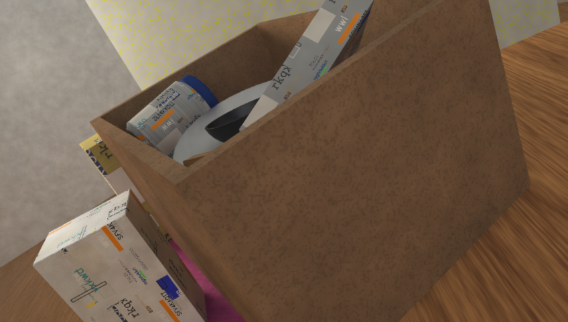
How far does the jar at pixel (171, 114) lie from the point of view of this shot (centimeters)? 55.0 centimetres
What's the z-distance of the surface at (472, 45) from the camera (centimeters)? 36.5 centimetres
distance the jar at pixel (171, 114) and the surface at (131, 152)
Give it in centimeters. 19.9 centimetres
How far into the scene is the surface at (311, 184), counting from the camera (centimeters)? 30.4 centimetres
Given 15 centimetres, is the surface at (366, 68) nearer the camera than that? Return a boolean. false
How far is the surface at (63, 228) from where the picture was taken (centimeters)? 45.3 centimetres
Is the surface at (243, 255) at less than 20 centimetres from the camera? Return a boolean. false
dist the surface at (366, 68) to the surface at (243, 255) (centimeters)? 15.7 centimetres
